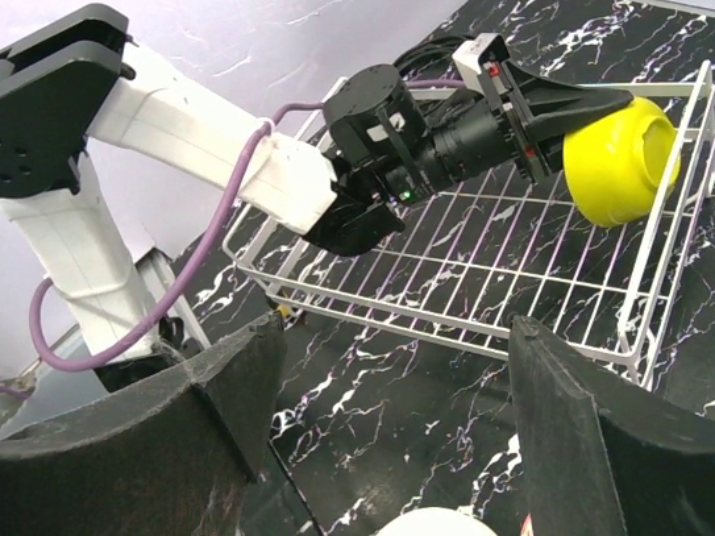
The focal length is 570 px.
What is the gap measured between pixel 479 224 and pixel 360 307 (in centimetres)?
16.2

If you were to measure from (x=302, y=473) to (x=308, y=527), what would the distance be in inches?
2.03

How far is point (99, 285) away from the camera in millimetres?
495

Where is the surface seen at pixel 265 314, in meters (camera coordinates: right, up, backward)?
(-0.109, -0.056, -0.711)

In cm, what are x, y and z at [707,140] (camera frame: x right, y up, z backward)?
(34.6, 12.6, -52.5)

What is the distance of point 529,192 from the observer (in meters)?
0.61

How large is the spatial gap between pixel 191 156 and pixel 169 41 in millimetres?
423

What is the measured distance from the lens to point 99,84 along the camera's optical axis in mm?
362

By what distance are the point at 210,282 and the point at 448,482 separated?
1.488 feet

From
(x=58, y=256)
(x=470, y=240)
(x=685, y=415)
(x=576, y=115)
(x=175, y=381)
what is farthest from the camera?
(x=470, y=240)

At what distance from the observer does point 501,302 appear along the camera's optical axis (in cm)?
55.3

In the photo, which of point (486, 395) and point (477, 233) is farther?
point (477, 233)

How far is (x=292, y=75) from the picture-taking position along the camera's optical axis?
86.0 cm

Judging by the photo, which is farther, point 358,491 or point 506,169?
point 506,169

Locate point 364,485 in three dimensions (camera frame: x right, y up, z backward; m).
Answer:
(0.007, -0.195, -0.516)

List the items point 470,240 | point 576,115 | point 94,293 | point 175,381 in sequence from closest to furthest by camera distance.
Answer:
point 175,381, point 576,115, point 94,293, point 470,240

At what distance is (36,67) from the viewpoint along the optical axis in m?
0.37

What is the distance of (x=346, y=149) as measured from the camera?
1.510ft

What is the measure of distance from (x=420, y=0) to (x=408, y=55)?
0.325 ft

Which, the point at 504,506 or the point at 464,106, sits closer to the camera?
the point at 504,506

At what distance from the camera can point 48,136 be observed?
377 millimetres

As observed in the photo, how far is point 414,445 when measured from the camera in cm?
51.3

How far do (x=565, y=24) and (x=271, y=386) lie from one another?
2.551ft
